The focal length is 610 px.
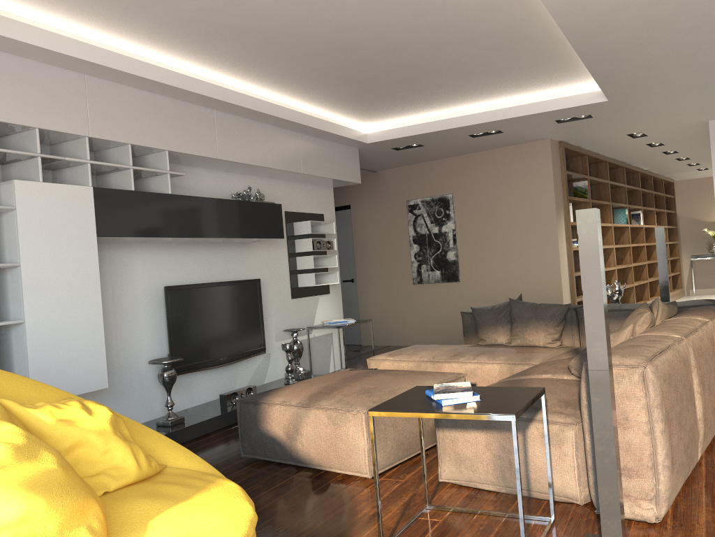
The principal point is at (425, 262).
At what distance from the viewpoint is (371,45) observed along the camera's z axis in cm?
435

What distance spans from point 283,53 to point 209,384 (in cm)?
277

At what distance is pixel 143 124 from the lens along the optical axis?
14.1 feet

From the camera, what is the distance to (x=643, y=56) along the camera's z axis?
177 inches

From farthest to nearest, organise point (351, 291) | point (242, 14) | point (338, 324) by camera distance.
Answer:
point (351, 291) → point (338, 324) → point (242, 14)

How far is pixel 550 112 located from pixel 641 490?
4.28 metres

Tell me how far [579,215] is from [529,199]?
5.39 metres

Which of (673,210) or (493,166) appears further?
(673,210)

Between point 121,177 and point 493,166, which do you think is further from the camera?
point 493,166

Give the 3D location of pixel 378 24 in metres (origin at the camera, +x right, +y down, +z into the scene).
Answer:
(-0.30, -1.54, 3.97)

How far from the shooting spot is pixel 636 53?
14.4ft

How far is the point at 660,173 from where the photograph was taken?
11707 millimetres

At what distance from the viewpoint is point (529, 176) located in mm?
7508

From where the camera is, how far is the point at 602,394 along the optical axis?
2.20 metres

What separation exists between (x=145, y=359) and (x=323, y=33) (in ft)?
8.96

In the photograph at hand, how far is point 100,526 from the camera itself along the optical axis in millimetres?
1582

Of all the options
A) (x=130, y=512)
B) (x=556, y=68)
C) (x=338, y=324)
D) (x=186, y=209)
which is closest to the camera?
(x=130, y=512)

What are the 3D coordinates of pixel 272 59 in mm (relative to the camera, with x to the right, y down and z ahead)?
(-1108, -1473, 4471)

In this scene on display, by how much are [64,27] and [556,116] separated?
4.30m

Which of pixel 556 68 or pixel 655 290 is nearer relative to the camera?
pixel 556 68

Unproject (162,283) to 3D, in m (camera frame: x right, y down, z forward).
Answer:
(-2.07, 0.17, 4.83)

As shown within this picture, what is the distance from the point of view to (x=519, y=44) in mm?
4559

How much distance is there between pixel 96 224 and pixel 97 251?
0.17 meters
